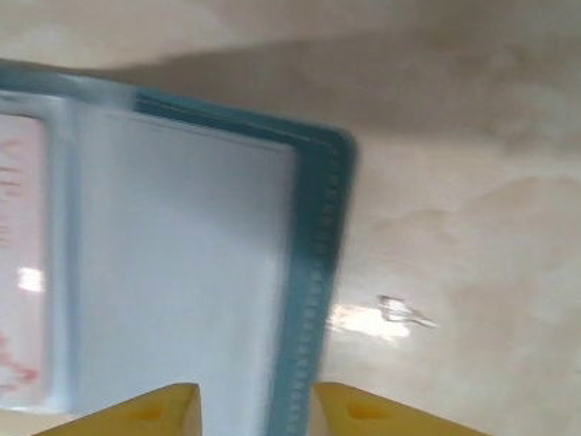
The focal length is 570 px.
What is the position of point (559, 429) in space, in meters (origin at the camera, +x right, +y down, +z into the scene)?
(0.078, 0.061, 0.172)

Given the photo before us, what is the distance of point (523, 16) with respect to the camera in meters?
0.135

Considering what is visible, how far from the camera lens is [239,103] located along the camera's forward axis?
14.4 cm

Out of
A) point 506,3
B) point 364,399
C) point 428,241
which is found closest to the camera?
point 364,399

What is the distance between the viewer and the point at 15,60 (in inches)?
5.58

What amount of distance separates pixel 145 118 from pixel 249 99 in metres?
0.027

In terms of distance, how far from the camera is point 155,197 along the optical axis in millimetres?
142

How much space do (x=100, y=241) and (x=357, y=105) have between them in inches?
2.93

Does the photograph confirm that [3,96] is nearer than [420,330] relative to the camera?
Yes

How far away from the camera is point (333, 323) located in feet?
0.536

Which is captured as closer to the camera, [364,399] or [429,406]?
[364,399]

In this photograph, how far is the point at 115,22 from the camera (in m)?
0.138

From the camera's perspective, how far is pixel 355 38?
138 mm

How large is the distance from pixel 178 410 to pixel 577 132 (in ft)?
0.386

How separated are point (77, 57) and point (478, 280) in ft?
0.397

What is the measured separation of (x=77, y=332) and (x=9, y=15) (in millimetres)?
87

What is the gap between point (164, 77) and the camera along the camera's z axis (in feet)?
0.467

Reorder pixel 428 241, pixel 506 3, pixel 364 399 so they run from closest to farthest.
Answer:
pixel 364 399 < pixel 506 3 < pixel 428 241

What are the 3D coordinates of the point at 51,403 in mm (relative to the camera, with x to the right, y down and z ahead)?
(-70, 54, 164)

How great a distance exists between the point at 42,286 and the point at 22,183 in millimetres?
29

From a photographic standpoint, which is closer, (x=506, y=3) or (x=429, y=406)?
(x=506, y=3)

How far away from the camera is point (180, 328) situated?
0.504 ft

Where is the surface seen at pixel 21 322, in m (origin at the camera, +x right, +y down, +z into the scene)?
(-0.075, 0.029, 0.154)
